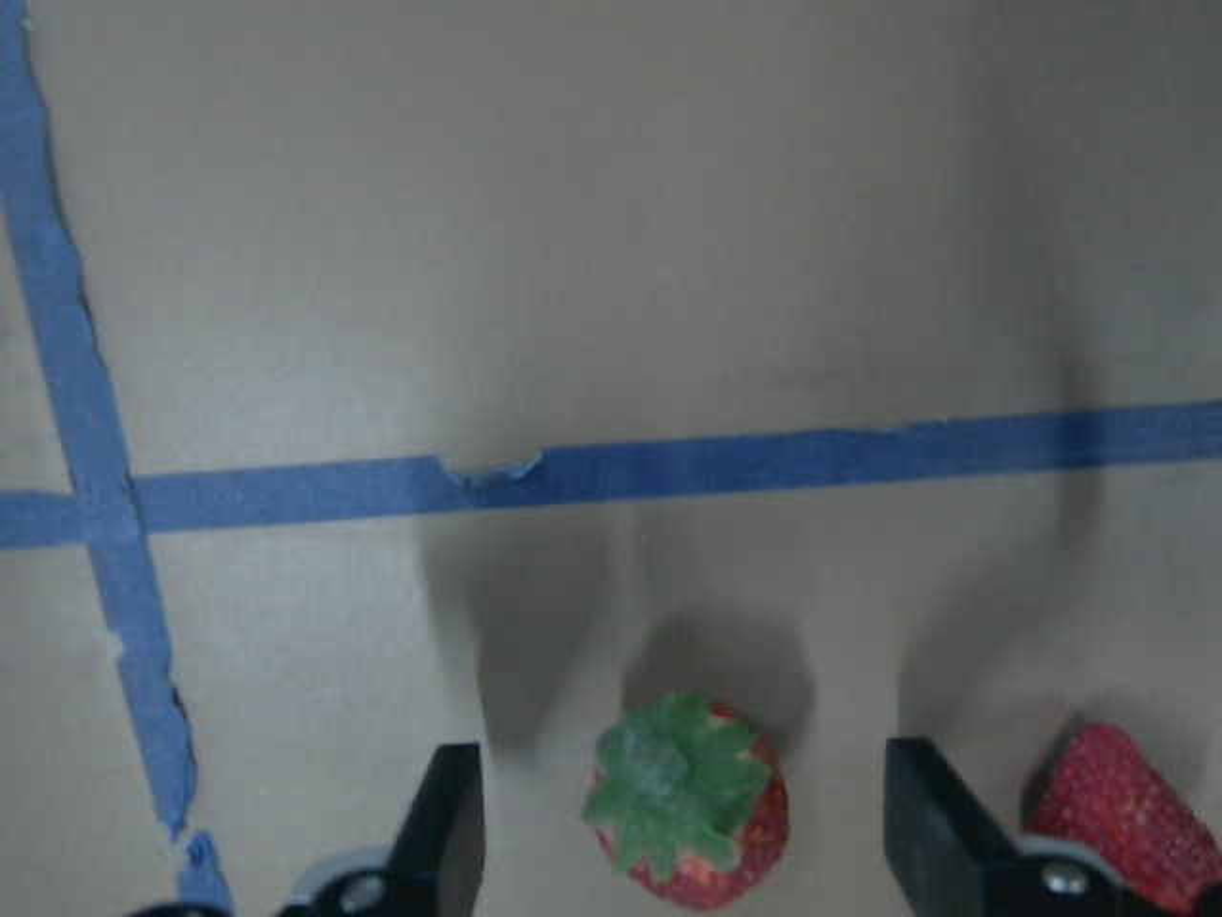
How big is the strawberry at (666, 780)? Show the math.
True span ~ 3.2 cm
Endpoints: (613, 727), (762, 876)
Apparent span = sqrt((762 - 613)**2 + (876 - 727)**2) = 211 px
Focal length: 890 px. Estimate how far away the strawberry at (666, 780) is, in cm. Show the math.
Distance = focal length * true span / apparent span = 890 * 3.2 / 211 = 13.5 cm
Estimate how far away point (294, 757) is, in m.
0.158
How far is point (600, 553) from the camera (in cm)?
14.8
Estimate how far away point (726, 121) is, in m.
0.130
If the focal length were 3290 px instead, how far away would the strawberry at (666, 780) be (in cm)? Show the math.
Distance = focal length * true span / apparent span = 3290 * 3.2 / 211 = 49.9 cm
